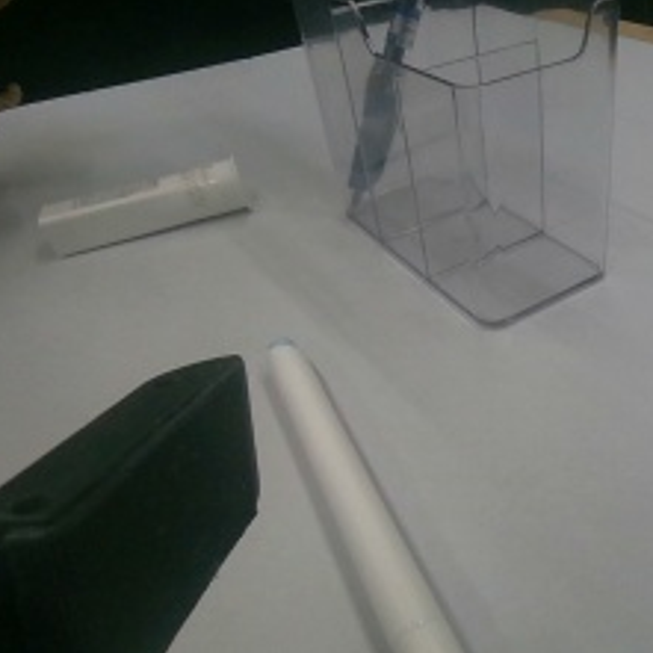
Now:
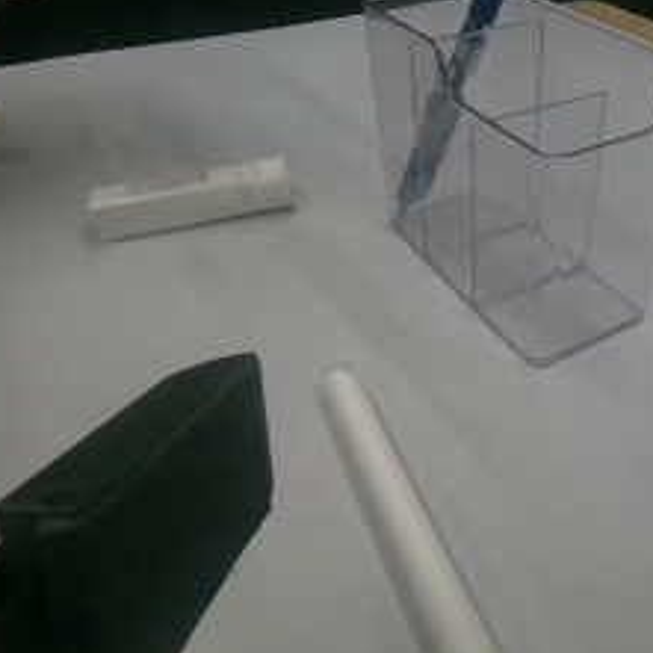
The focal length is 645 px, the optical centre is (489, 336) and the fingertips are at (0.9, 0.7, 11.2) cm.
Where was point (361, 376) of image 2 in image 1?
[306, 351]
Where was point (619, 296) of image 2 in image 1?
[576, 254]
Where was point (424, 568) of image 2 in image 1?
[362, 530]
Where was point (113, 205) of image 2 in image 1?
[63, 218]
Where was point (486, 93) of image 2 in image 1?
[420, 55]
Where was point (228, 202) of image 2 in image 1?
[181, 207]
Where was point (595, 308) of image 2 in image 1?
[552, 267]
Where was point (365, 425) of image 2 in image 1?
[307, 395]
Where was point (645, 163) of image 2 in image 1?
[578, 101]
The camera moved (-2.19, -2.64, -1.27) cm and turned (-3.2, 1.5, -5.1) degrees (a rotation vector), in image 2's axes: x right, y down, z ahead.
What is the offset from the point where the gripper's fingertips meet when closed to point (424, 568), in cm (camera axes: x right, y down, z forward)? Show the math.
Match in image 1: (362, 530)
Lens distortion: small
Without the rotation = (362, 530) rotated by (3.2, -1.5, 5.1) degrees = (331, 480)
Shift in x = 331 - 424 = -93 px
Pixels from centre = 331 - 489 = -158 px
Depth = (focal length * move right - pixels from centre * move ahead) / shift = (645 * (-2.19) - (-158) * (-1.27)) / (-93) = (-1412.55 - 200.66) / (-93) = -1613.21 / (-93) = 17.3 cm
Right of the camera = (x - centre x) * depth / focal length = (424 - 489) * 17.3 / 645 = -1.7 cm
Down from the camera = (y - centre y) * depth / focal length = (568 - 336) * 17.3 / 645 = 6.2 cm
From the fingertips = (right, down, depth) - fingertips = (-1.7, 6.2, 17.3) - (0.9, 0.7, 11.2) = (-2.6, 5.5, 6.1) cm
Would closing now pinch that exact spot? no
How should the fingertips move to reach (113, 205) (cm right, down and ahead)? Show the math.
Match in image 1: (63, 218)
Lens distortion: small
Without the rotation = (63, 218) rotated by (3.2, -1.5, 5.1) degrees = (47, 138)
Shift in y = 138 - 205 = -67 px
Pixels from centre = 138 - 336 = -198 px
Depth = (focal length * move down - pixels from centre * move ahead) / shift = (645 * (-2.64) - (-198) * (-1.27)) / (-67) = (-1702.8 - 251.46) / (-67) = -1954.26 / (-67) = 29.2 cm
Right of the camera ~ -17.2 cm
Down from the camera ~ -6.0 cm
From the fingertips = (right, down, depth) - fingertips = (-17.2, -6.0, 29.2) - (0.9, 0.7, 11.2) = (-18.1, -6.7, 18.0) cm
Would closing now pinch that exact spot? no
